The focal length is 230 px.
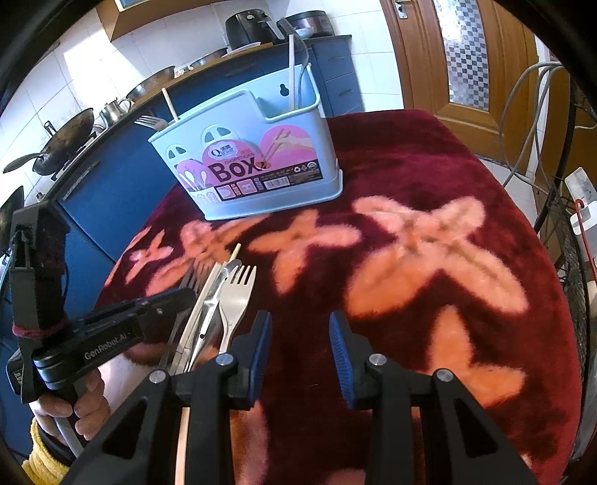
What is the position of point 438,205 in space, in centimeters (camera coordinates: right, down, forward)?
(13.4, -5.1, 18.7)

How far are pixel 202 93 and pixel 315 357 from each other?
0.82 m

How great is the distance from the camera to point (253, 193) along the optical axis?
9.66 inches

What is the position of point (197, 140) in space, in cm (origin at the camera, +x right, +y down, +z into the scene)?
(-10.2, -11.9, 19.1)

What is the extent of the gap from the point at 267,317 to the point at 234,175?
17.4 cm

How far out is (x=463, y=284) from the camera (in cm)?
12.9

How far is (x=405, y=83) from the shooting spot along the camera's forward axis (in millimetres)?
977

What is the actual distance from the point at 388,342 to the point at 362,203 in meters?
0.14

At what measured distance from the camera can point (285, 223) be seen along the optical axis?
22.9 cm

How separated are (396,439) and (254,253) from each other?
0.623 feet

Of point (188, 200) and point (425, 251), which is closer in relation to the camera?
point (425, 251)

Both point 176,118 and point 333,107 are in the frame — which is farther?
point 333,107

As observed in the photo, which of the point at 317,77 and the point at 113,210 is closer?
the point at 113,210

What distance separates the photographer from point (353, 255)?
0.576 feet

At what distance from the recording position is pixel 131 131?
0.45 m

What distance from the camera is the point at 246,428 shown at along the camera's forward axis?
0.12 m

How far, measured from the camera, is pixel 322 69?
0.89 meters

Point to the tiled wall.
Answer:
(80,56)
